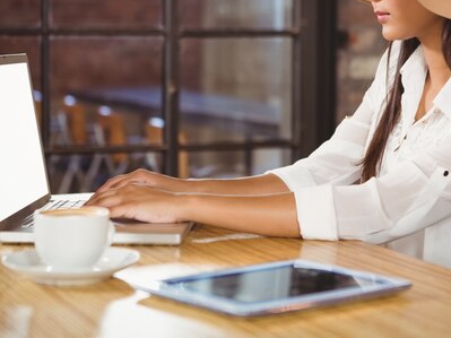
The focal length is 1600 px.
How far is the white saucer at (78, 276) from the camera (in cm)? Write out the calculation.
Edge pixels: (1, 261), (139, 258)
Actual size ≈ 15.9 cm
Size in pixels = sqrt((139 - 1)^2 + (261 - 258)^2) = 138 px
Depth = focal length * actual size / size in pixels = 1600 * 15.9 / 138 = 184.3 cm
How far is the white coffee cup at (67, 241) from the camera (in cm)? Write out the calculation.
Edge pixels: (34, 237), (109, 237)
Actual size ≈ 8.6 cm
Size in pixels = 109 - 34 = 75 px
Depth = focal length * actual size / size in pixels = 1600 * 8.6 / 75 = 183.5 cm
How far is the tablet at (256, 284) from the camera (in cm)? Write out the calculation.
Edge pixels: (136, 286), (410, 283)
Actual size ≈ 30.6 cm
Size in pixels = sqrt((410 - 136)^2 + (286 - 283)^2) = 274 px
Depth = focal length * actual size / size in pixels = 1600 * 30.6 / 274 = 178.7 cm
